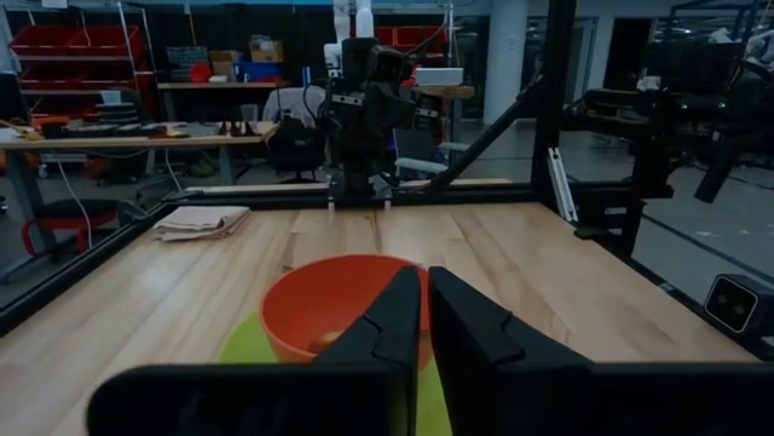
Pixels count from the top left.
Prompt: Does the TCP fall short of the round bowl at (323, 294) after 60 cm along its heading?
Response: No

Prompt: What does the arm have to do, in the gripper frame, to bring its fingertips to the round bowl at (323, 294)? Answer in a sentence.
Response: Move 7.6 cm to the left, 14.2 cm down and 23.7 cm forward.

